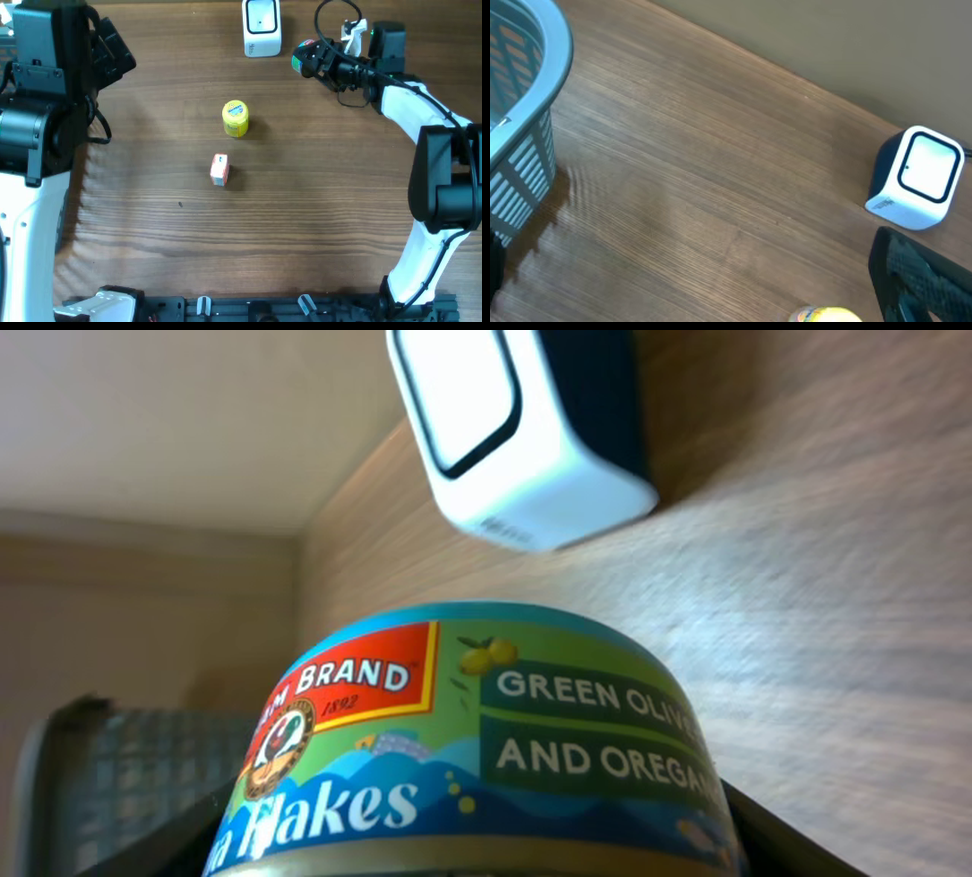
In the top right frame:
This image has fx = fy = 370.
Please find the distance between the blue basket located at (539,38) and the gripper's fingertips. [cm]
22.8

